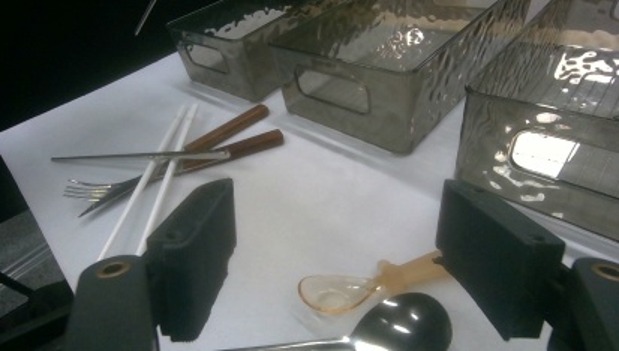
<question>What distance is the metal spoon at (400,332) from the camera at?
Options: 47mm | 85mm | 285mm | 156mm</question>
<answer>156mm</answer>
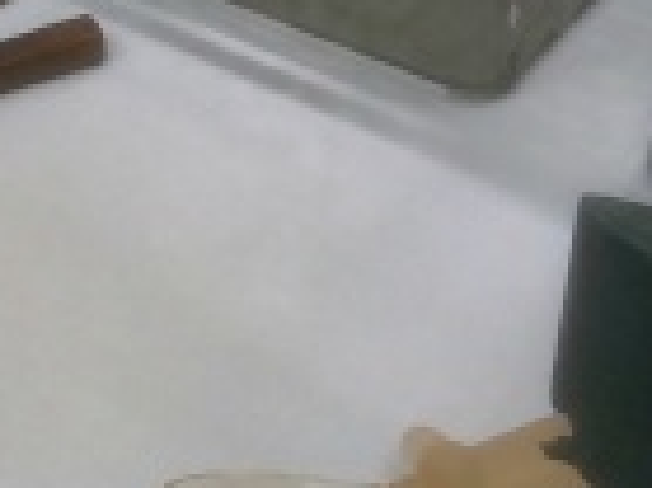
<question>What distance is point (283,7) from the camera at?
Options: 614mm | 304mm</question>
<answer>304mm</answer>
